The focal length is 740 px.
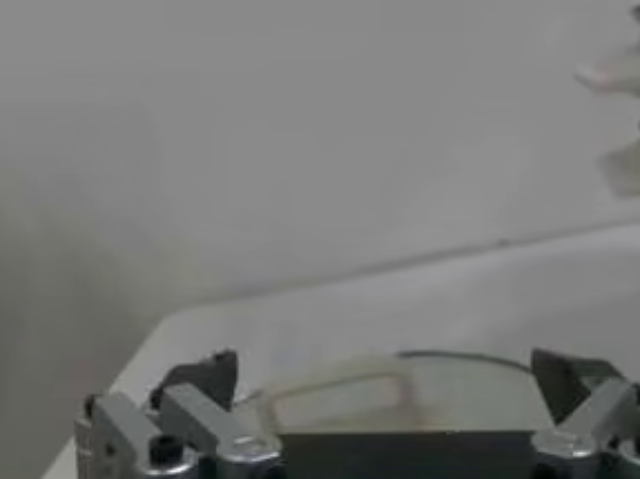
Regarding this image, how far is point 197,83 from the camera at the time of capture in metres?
0.734

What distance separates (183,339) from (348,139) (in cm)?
25.1

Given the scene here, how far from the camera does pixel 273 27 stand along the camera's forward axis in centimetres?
70.9

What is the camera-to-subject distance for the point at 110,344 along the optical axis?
82.6 centimetres

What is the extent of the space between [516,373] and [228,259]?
37.3cm

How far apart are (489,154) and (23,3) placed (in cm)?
49.1

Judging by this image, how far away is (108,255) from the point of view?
0.797m

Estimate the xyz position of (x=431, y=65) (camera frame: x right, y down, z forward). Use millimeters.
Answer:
(109, -170, 703)

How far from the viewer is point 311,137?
73.6cm

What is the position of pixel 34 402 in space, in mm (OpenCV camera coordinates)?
(-324, 184, 858)

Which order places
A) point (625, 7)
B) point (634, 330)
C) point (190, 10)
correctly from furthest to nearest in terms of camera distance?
point (190, 10) > point (625, 7) > point (634, 330)

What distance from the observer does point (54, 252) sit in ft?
2.635

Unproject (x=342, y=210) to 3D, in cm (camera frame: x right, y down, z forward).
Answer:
(2.4, -3.1, 75.5)

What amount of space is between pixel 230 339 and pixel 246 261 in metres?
0.126

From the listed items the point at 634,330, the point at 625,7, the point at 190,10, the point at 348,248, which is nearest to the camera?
the point at 634,330

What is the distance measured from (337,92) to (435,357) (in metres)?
0.298

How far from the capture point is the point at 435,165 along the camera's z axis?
28.78 inches

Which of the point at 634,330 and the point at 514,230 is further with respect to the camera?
the point at 514,230

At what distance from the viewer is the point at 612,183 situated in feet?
1.407

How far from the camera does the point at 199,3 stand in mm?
711

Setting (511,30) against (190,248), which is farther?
(190,248)

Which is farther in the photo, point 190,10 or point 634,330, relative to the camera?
point 190,10

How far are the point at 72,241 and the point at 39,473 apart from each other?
29.1cm
